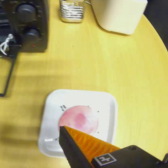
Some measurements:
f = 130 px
Comparing how far pixel (122, 151) and the round wooden table located at (131, 62) are from the camera, the nearer is pixel (122, 151).
The z-distance from the camera to the cream-coloured toaster located at (118, 4) is 29.3 cm.
The estimated depth of pixel (81, 38) from the camera is 37.0 cm.
The range from the camera to the white plate located at (107, 102) is 30.2 cm.
The z-distance from the camera to pixel (64, 75) is 31.3 cm.
